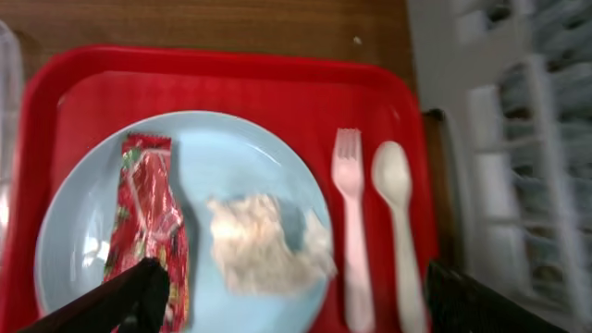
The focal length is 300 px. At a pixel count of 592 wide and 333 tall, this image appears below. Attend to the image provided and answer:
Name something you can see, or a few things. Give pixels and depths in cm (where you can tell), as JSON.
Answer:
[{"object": "crumpled white tissue", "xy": [264, 242]}, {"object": "light blue plate", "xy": [241, 176], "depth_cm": 23.0}, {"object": "red shiny wrapper", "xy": [146, 217], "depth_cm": 19.9}]

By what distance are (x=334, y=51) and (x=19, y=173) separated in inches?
10.00

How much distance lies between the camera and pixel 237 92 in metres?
0.244

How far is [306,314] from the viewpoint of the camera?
0.209 metres

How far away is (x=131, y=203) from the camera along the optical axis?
0.198 m

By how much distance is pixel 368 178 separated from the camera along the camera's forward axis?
0.253 m

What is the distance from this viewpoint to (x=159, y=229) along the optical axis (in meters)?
0.199

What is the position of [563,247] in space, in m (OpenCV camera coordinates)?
(0.156, 0.047, 0.173)

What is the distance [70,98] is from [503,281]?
337 millimetres

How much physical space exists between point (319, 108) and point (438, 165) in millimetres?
118

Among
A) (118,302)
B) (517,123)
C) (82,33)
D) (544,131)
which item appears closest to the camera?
(118,302)

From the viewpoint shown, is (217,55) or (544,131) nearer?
(544,131)

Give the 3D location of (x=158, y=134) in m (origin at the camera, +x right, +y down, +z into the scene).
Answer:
(-0.098, -0.023, 0.213)

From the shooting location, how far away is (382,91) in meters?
0.272

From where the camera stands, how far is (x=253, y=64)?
239mm

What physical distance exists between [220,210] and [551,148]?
0.216 metres

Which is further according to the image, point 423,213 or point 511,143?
point 423,213

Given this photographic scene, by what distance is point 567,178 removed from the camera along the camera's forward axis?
17.8cm
